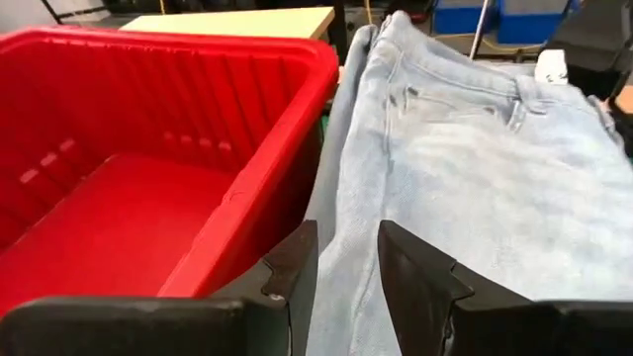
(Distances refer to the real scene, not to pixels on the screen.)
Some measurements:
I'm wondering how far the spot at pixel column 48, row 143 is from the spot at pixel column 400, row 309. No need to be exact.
538 millimetres.

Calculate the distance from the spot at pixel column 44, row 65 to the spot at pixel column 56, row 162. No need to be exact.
129 millimetres.

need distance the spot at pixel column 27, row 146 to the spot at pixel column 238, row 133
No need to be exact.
276 millimetres.

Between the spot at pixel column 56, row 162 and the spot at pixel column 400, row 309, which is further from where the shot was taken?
The spot at pixel column 56, row 162.

